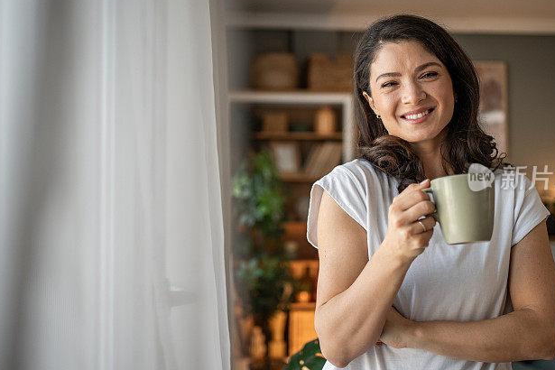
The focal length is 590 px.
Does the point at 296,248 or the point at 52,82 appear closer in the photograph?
the point at 52,82

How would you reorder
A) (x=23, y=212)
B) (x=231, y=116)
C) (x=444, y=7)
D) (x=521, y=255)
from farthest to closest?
(x=444, y=7), (x=231, y=116), (x=521, y=255), (x=23, y=212)

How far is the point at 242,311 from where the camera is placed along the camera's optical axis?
354cm

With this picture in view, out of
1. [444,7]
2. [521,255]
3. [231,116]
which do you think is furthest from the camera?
[444,7]

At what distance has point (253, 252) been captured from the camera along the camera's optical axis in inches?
156

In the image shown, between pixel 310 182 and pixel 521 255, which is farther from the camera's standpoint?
pixel 310 182

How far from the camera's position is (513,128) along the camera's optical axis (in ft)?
15.9

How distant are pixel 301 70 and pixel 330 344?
415cm

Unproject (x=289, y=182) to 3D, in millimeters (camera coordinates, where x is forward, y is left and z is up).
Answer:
(4615, -93, 18)

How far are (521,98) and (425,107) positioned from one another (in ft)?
14.5

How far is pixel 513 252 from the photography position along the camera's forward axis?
2.77 ft

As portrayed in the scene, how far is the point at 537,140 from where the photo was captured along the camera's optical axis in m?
4.83

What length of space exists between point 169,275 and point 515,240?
51cm

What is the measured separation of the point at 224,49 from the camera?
144 centimetres

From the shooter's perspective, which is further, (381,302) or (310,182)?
(310,182)

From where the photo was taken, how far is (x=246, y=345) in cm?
376

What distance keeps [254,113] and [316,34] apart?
0.85 meters

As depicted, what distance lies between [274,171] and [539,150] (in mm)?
2335

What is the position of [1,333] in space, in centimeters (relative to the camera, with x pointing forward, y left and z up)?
(70, 31, -17)

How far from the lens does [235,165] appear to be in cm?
384

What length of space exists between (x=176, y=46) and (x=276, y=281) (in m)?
2.83

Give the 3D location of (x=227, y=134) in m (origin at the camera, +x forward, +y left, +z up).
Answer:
(1.54, 0.13, 0.13)

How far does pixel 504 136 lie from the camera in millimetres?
4810
